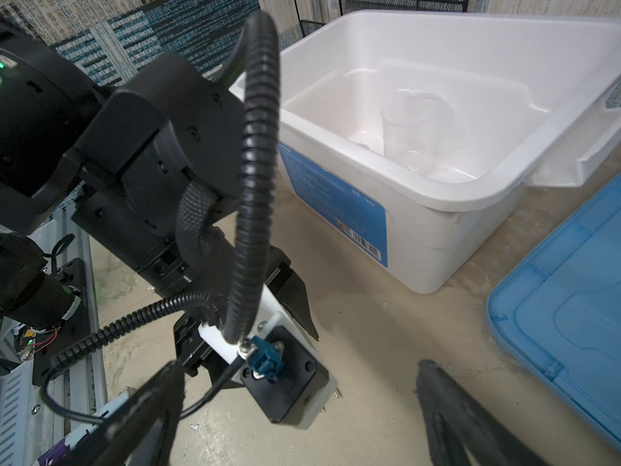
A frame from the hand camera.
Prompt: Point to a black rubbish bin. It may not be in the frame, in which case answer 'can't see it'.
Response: can't see it

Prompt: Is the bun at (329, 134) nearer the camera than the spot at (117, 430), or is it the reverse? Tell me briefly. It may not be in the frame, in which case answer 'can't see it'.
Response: can't see it

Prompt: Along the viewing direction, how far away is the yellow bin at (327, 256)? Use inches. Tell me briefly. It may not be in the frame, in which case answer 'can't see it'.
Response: can't see it

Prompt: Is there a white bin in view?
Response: yes

